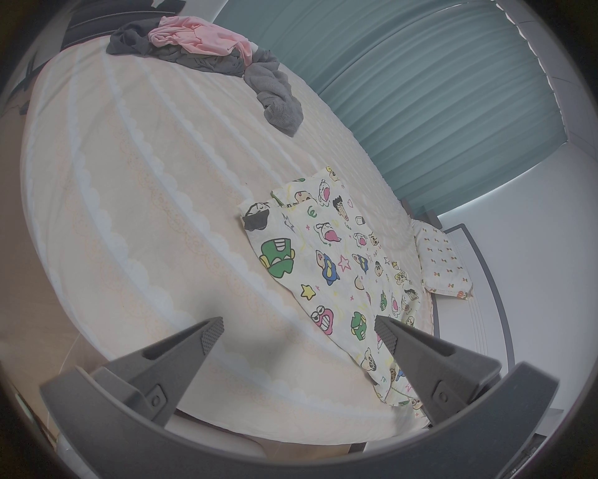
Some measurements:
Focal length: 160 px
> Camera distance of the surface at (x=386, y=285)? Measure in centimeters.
Approximately 38.4 cm.
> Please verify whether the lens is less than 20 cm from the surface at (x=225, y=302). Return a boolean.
True
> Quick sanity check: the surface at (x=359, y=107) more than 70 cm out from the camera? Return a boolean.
True
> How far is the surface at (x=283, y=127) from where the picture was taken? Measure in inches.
About 13.0 in.
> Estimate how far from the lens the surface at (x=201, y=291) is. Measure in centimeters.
That's 12.8 cm.
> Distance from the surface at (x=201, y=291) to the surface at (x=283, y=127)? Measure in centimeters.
About 37.2 cm, straight-line.
